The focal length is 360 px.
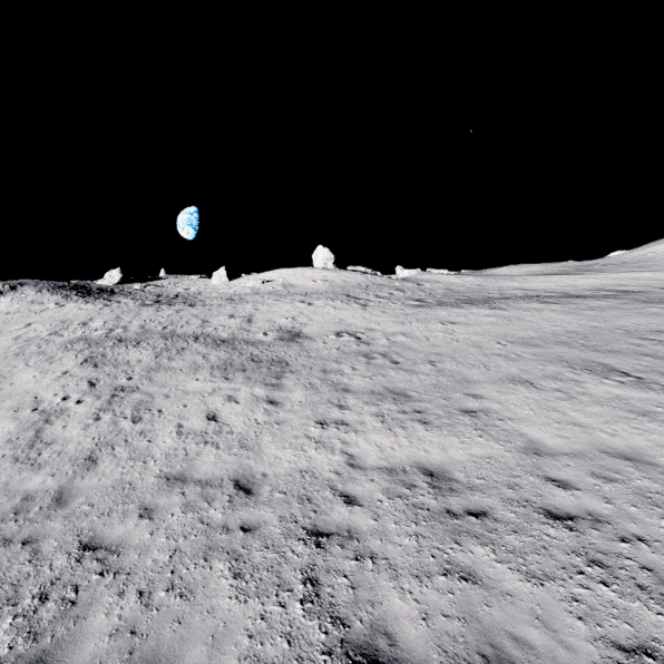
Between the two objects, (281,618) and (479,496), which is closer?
(281,618)

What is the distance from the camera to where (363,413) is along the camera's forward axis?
34.7ft

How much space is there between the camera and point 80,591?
17.6 ft

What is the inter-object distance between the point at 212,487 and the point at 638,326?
18939mm

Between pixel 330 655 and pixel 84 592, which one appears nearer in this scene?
pixel 330 655

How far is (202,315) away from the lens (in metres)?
27.6

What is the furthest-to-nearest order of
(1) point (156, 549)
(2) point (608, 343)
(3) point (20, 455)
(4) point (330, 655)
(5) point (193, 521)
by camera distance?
(2) point (608, 343) → (3) point (20, 455) → (5) point (193, 521) → (1) point (156, 549) → (4) point (330, 655)

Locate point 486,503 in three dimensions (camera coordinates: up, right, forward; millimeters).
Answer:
(-3176, 2845, 6638)

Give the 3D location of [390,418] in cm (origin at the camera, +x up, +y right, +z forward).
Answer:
(-248, 165, 1019)

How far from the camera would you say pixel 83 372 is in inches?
653

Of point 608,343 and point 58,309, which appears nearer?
point 608,343

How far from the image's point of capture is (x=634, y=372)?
463 inches

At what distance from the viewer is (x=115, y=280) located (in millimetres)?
49873

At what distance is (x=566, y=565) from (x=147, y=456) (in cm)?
922

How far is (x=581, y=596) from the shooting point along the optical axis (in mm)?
4725

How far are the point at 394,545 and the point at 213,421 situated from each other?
6969mm

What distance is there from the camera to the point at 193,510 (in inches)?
278

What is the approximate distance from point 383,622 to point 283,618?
1.32m

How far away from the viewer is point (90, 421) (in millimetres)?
11574

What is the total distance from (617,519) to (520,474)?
167 cm

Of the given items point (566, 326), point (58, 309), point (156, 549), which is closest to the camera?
point (156, 549)

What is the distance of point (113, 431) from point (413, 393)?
9464 millimetres

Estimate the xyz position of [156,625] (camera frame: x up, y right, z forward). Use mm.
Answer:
(-3966, -2375, 4731)
